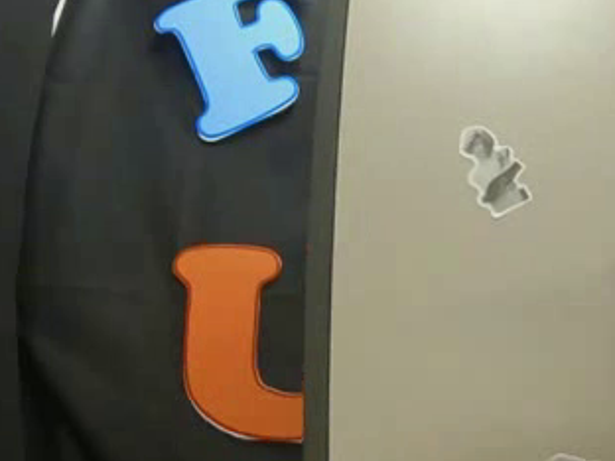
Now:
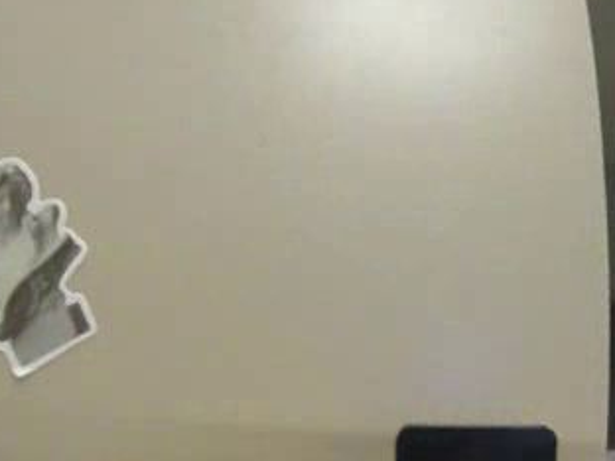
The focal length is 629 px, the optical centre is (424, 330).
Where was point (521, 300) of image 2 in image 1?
out of view
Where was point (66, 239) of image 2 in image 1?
[516, 162]
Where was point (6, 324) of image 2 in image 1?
[489, 196]
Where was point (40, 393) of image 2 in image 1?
[507, 224]
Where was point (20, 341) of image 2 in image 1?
[497, 203]
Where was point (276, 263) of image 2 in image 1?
[606, 176]
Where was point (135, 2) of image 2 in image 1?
[525, 61]
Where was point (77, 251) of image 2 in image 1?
[523, 167]
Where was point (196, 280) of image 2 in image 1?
[575, 181]
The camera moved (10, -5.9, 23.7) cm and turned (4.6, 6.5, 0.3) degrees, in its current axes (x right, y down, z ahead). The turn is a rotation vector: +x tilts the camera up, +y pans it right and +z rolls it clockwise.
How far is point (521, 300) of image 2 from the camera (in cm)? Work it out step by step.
Match in image 1: out of view, so can't triangulate
Estimated depth ≈ 13.9 cm
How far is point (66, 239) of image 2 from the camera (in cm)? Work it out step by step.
Match in image 1: (516, 162)
Lens distortion: too large to triangulate
Estimated depth ≈ 13.4 cm
